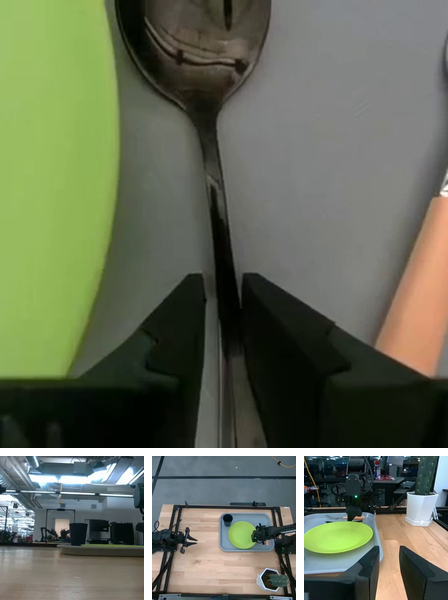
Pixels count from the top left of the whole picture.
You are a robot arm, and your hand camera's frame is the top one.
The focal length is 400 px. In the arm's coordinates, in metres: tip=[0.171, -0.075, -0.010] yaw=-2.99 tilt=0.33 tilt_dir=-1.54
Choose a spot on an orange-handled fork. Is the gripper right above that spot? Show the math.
Orange-handled fork: at (442, 237)
Spot straight below the gripper: (229, 289)
Error right in the image: about 0.055 m
Error up in the image: about 0.015 m
Image right, in the arm's axes = (cos(yaw), sin(yaw)) = (cos(-2.99), sin(-2.99)) = (-0.989, -0.151)
Image up, in the arm's axes = (-sin(yaw), cos(yaw)) = (0.151, -0.989)
Move = error right * image right + error up * image up = 0.055 * (-0.989, -0.151) + 0.015 * (0.151, -0.989) = (-0.052, -0.023) m
New position = tip + move = (0.171, -0.075) + (-0.052, -0.023) = (0.119, -0.098) m
Distance to move = sqrt((-0.052)^2 + (-0.023)^2) = 0.057 m
Lined up (within 0.02 m)? 0.057 >= 0.02, so no
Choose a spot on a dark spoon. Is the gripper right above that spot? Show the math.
Dark spoon: at (195, 50)
Spot straight below the gripper: (229, 289)
Error right in the image: about -0.010 m
Error up in the image: about 0.064 m
Image right, in the arm's axes = (cos(yaw), sin(yaw)) = (cos(-2.99), sin(-2.99)) = (-0.989, -0.151)
Image up, in the arm's axes = (-sin(yaw), cos(yaw)) = (0.151, -0.989)
Move = error right * image right + error up * image up = -0.010 * (-0.989, -0.151) + 0.064 * (0.151, -0.989) = (0.020, -0.062) m
New position = tip + move = (0.171, -0.075) + (0.020, -0.062) = (0.191, -0.137) m
Distance to move = sqrt(0.020^2 + (-0.062)^2) = 0.065 m
Lined up (within 0.02 m)? 0.065 >= 0.02, so no
